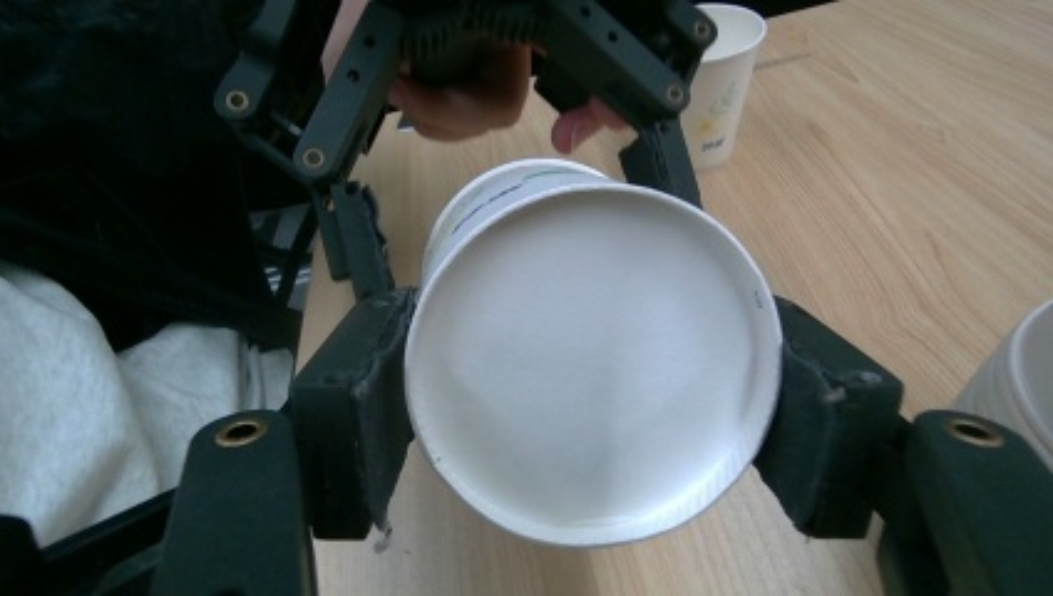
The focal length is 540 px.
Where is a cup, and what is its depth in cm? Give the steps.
Position in the image: (594, 366)
Edges: (417, 305), (768, 422)
Size in pixels = √((768 - 417)² + (422 - 305)²) = 370 px
True size ≈ 5.6 cm
Distance from the camera = focal length × true size / size in pixels = 540 × 5.6 / 370 = 8.2 cm
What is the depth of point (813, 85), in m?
0.39
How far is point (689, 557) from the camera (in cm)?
20.4
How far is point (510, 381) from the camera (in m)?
0.08
